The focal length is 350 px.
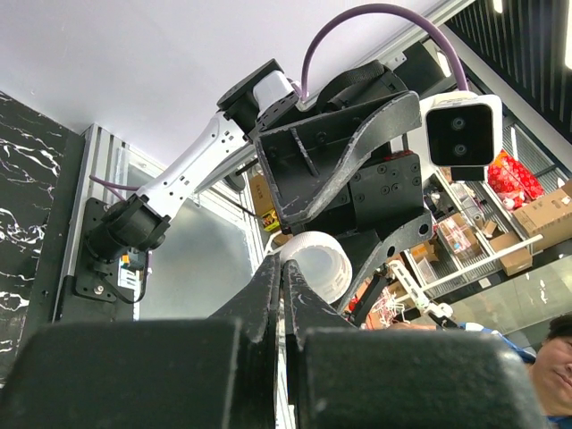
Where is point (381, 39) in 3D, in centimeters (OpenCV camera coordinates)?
(21.4, -40.6, 78.8)

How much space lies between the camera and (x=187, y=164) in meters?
0.555

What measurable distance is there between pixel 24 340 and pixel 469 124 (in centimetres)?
55.7

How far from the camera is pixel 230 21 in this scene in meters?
0.665

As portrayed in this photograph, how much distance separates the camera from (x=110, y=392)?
3.3 cm

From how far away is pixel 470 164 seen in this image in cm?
23.7

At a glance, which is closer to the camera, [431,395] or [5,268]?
[431,395]

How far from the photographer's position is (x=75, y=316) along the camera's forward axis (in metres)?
0.516

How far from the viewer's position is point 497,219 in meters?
3.414

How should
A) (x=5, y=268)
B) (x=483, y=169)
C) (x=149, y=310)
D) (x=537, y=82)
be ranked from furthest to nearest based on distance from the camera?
(x=537, y=82) > (x=149, y=310) > (x=5, y=268) > (x=483, y=169)

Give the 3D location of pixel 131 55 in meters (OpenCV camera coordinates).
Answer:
(-0.302, -0.314, 0.670)

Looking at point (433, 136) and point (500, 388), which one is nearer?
point (500, 388)

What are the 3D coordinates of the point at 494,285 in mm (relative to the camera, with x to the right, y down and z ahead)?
(2077, 678, 3458)

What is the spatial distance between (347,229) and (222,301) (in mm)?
642

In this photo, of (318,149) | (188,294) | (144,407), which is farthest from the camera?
(188,294)

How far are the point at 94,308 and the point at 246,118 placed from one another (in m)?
0.391

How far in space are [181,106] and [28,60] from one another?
0.285 metres

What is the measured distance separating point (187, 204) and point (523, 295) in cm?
368.0

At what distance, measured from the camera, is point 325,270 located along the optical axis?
147 mm

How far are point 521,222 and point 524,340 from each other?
3.861ft

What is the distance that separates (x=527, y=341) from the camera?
3.360 m

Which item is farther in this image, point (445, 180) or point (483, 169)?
point (445, 180)

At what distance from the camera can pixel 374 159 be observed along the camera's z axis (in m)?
0.232
